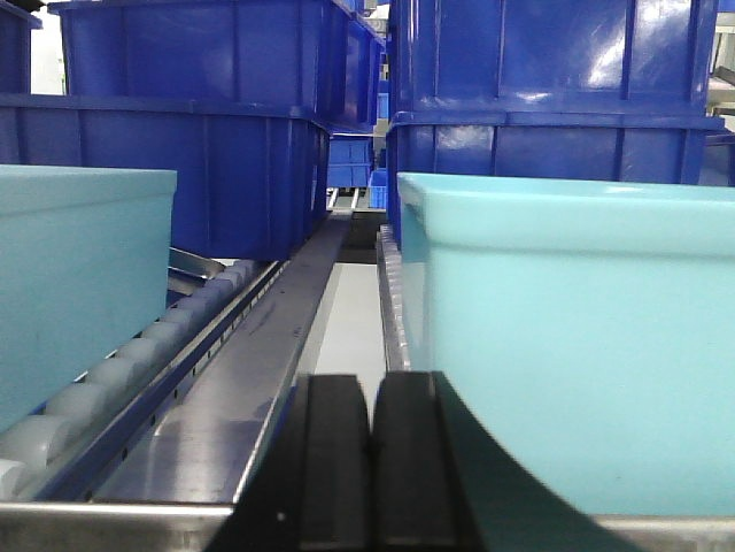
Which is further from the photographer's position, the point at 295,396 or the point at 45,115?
the point at 45,115

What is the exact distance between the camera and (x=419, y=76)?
595 millimetres

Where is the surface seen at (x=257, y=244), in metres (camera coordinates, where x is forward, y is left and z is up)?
(0.625, 0.120, 0.013)

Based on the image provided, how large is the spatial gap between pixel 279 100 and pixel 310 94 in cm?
3.8

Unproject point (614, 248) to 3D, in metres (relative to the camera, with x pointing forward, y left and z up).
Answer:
(0.176, -0.076, 0.002)

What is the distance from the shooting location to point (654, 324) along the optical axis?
0.625ft

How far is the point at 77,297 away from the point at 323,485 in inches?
11.25

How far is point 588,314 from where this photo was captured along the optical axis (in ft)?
0.61

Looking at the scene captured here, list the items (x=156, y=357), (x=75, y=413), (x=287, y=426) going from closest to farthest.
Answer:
(x=287, y=426) < (x=75, y=413) < (x=156, y=357)

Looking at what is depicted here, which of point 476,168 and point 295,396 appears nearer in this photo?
point 295,396

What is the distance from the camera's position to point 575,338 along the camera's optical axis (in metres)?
0.20

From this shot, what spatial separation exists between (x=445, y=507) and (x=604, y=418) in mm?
176

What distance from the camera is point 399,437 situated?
8.9 centimetres

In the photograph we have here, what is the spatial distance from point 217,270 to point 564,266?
1.429 feet

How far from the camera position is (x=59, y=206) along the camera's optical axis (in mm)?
297

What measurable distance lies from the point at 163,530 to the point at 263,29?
23.70 inches

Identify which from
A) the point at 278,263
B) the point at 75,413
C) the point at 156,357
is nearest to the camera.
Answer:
the point at 75,413

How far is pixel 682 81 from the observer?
0.57 metres

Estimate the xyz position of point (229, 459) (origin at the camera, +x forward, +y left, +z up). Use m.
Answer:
(0.230, 0.056, -0.082)

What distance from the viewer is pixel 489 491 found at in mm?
79

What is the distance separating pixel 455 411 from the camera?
9.8cm

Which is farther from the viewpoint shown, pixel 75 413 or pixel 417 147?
pixel 417 147

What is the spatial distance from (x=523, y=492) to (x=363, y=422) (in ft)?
0.10
